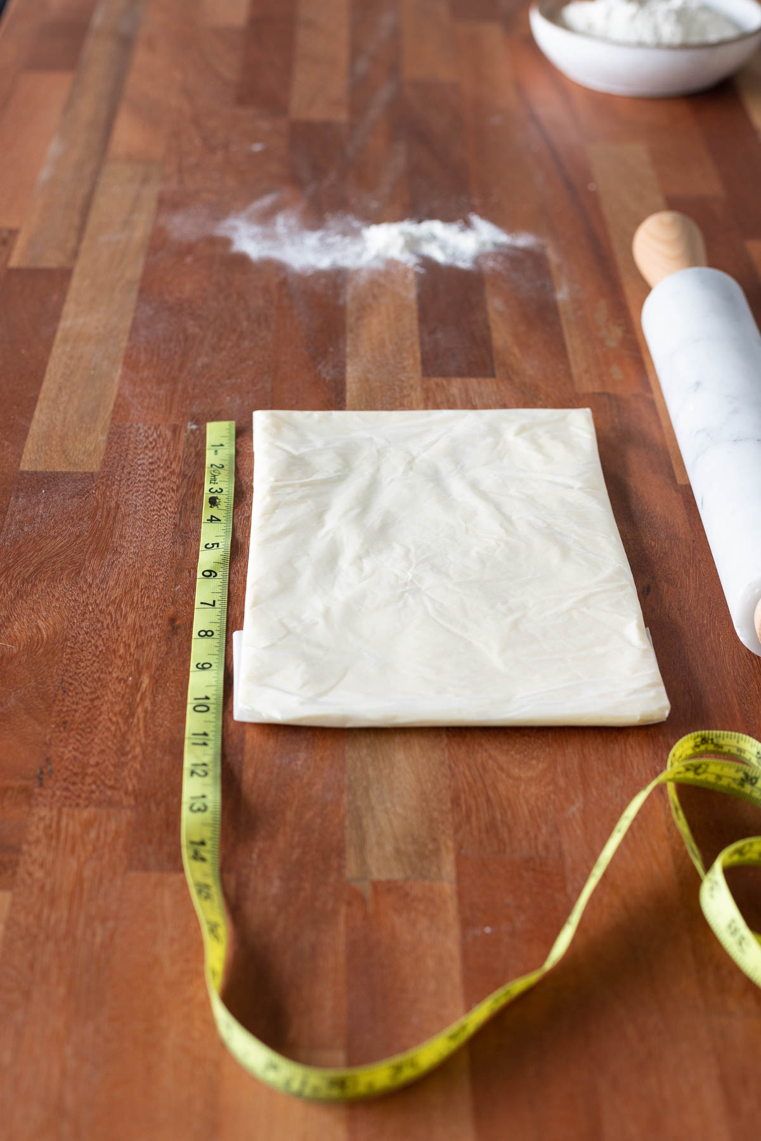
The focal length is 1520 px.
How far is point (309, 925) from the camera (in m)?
0.897
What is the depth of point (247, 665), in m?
0.981
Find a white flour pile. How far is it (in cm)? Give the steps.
Location: (364, 239)
Edge pixels: (215, 231), (535, 244)
Size in the image = sqrt((535 - 215)**2 + (244 - 231)**2) = 320 px
Physical size ~ 28.0 cm
Depth = focal length * physical size / size in the image = 1520 * 28.0 / 320 = 133.0 cm
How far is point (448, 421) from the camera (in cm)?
113.2
